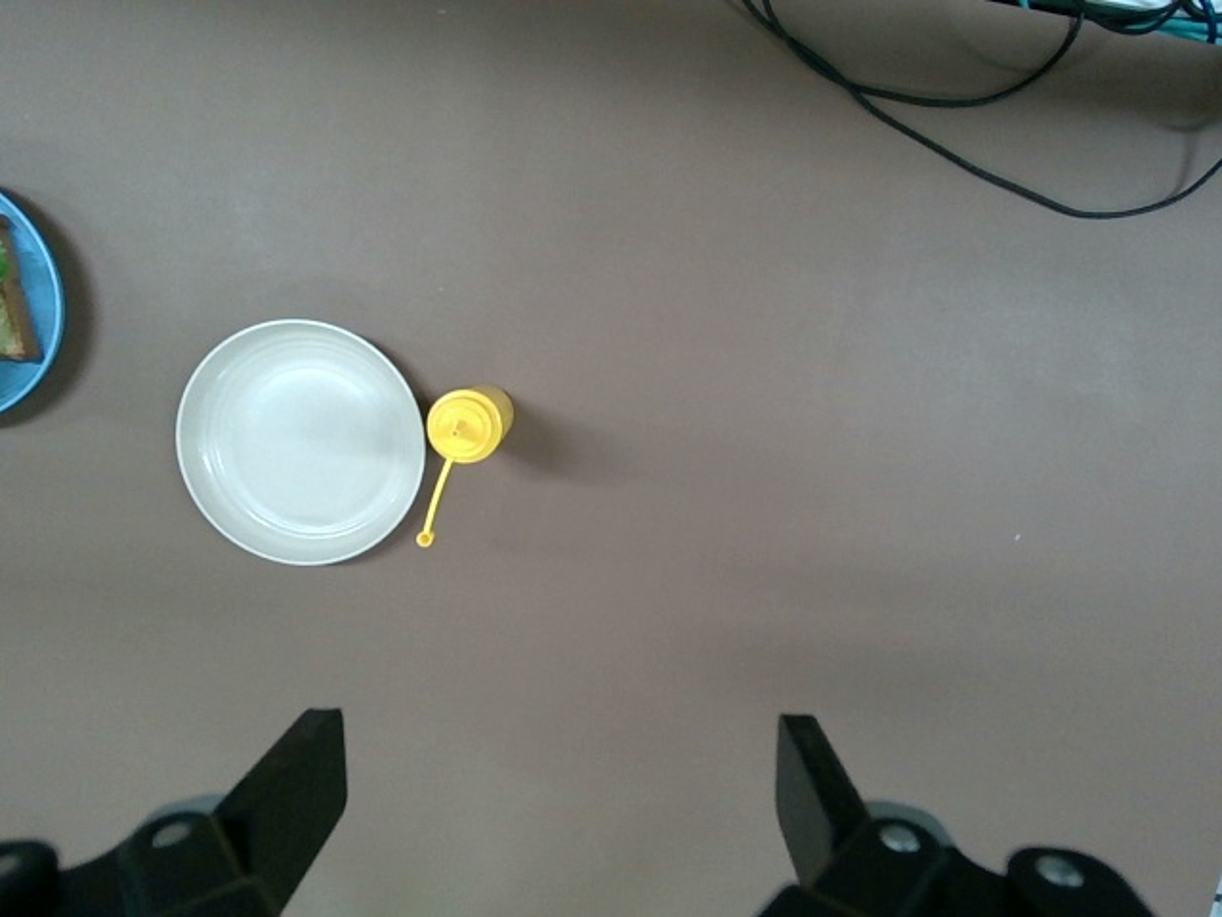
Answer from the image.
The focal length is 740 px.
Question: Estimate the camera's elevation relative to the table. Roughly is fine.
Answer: 62 centimetres

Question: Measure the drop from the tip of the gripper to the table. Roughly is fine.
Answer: 46 centimetres

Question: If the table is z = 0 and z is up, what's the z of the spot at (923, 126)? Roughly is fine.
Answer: 0 centimetres

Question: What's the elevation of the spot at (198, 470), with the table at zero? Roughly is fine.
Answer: 2 centimetres

